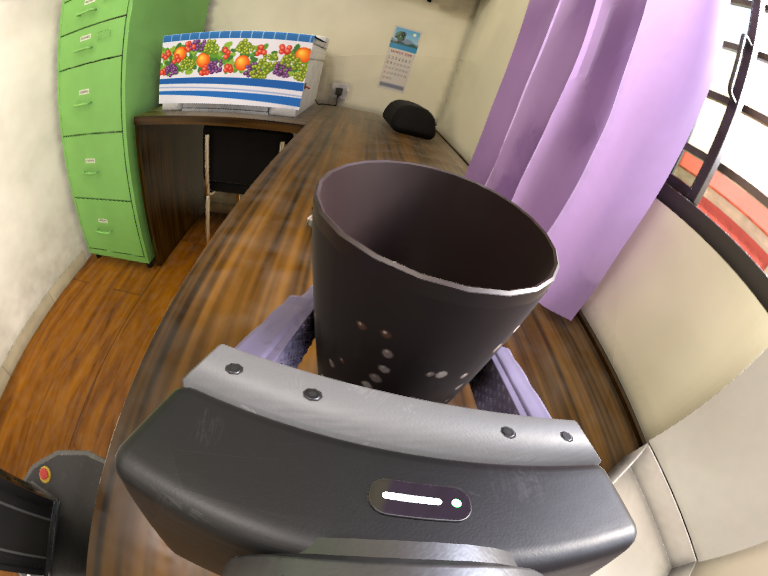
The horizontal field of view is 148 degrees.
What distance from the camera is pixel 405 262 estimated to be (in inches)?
6.96

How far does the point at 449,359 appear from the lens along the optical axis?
0.09 metres

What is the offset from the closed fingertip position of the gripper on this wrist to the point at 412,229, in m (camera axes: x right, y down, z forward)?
(0.007, -0.051, -0.022)

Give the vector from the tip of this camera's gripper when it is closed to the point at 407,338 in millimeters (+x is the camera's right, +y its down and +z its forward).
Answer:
(-2, -3, -98)

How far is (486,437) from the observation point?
63mm

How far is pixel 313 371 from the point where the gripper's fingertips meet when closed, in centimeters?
11.1

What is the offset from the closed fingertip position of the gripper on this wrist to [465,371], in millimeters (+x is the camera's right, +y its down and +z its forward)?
(21, 13, -80)

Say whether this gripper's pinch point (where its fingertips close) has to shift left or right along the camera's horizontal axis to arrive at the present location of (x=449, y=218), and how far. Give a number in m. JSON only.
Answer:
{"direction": "right", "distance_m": 0.026}

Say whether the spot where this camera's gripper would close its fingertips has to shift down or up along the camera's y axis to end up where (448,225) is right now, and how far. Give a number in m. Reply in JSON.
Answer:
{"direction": "up", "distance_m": 0.052}

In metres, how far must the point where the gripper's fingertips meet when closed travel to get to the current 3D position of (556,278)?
0.29

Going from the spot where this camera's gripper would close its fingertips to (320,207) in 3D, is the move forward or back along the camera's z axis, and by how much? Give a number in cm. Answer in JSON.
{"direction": "back", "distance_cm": 9.8}

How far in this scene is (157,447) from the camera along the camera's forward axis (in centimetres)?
3.6

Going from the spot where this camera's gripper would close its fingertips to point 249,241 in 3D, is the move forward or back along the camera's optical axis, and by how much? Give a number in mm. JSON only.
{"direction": "forward", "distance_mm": 171}

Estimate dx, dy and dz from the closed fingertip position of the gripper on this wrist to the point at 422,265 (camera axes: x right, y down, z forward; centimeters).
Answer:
(1.4, -3.2, -0.9)

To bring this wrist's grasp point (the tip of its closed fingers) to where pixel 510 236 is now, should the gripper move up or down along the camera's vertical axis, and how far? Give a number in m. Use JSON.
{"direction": "up", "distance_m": 0.043}

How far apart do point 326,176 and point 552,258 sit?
0.298ft

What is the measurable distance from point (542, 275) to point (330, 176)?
9.1 cm

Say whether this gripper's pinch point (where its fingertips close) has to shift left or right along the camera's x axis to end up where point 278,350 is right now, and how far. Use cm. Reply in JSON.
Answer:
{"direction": "left", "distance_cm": 4.5}

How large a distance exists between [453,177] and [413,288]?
0.307 feet

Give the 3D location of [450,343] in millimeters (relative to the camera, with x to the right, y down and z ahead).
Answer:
(20, 17, 86)
